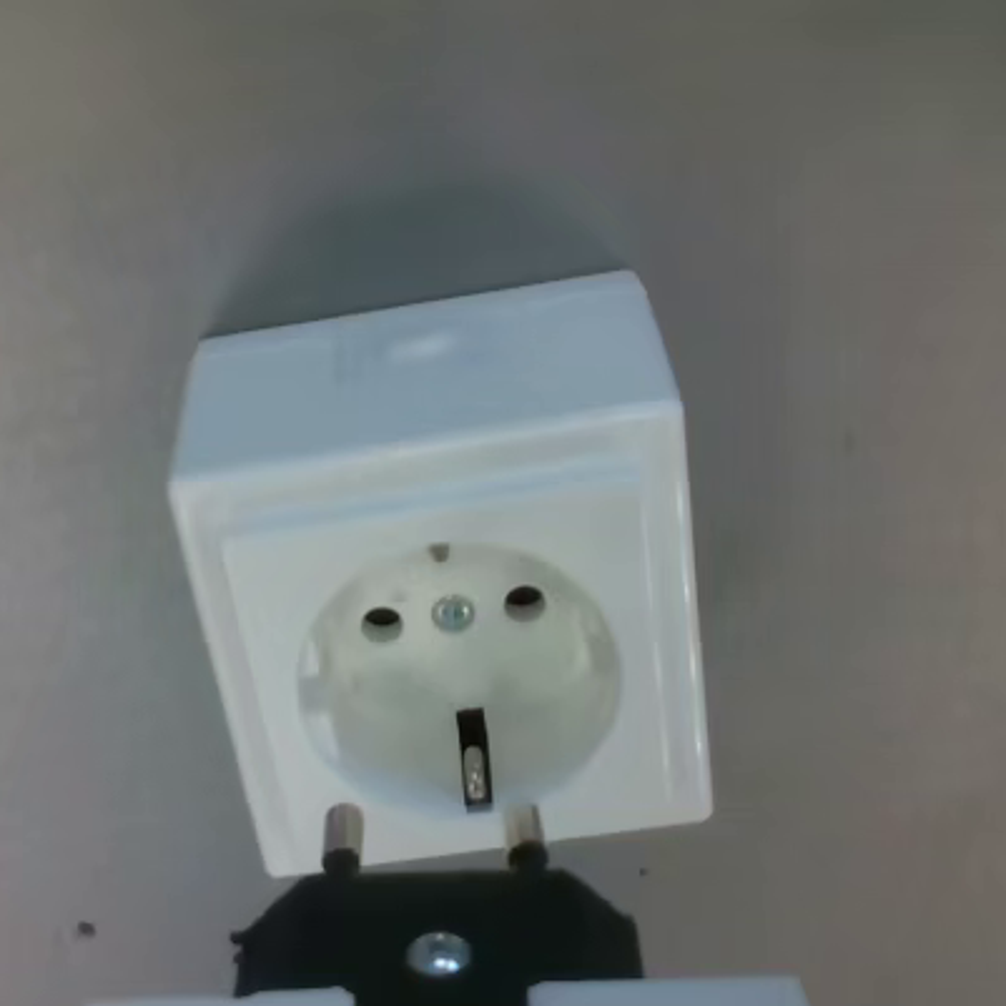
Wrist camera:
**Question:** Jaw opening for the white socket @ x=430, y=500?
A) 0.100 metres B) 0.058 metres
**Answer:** B

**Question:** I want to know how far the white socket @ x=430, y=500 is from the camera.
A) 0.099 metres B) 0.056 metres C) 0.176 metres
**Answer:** C

